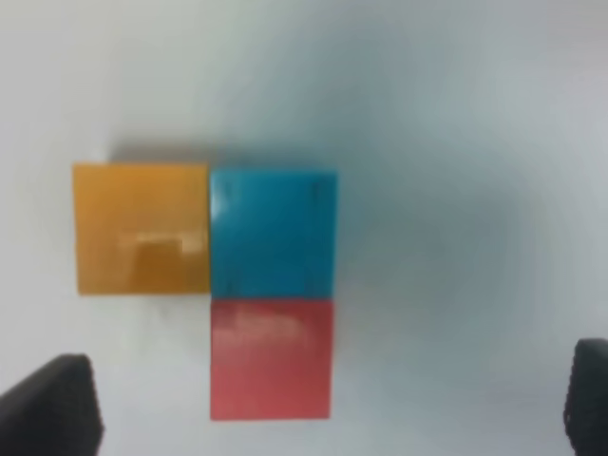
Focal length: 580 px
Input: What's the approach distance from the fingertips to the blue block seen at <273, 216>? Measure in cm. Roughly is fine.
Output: 7 cm.
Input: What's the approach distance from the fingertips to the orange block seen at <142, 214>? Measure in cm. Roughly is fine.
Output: 8 cm.
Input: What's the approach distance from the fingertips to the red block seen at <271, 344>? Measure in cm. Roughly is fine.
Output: 6 cm.
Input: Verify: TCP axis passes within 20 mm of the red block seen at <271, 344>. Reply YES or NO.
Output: NO.
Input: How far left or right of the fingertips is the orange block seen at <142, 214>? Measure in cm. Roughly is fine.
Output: Left by 5 cm.
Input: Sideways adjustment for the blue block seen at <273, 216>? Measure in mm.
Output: Left by 11 mm.
